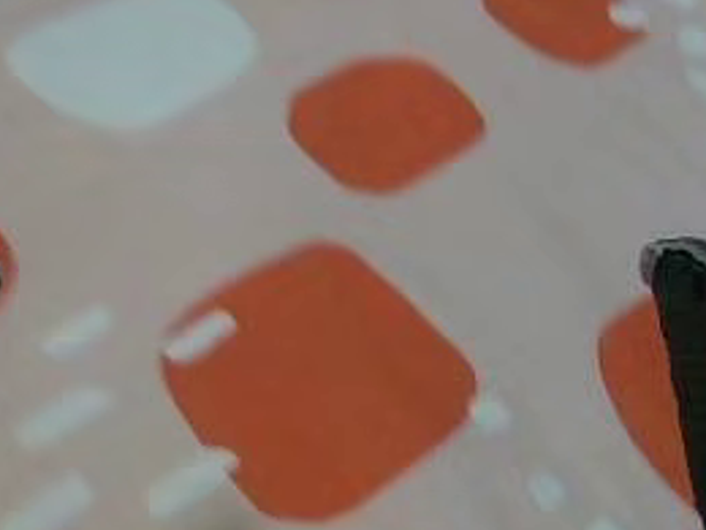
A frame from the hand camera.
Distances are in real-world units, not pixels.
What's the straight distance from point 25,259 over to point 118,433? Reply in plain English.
It's about 0.045 metres.
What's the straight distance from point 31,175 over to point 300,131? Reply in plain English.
It's about 0.063 metres.
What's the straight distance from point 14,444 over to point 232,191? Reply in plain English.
It's about 0.075 metres.
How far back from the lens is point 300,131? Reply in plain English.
Depth: 0.259 metres.
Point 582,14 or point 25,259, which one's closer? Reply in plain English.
Point 25,259 is in front.
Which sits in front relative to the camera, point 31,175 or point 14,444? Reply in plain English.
Point 14,444 is closest.
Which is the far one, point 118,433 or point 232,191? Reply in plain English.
Point 232,191, by depth.
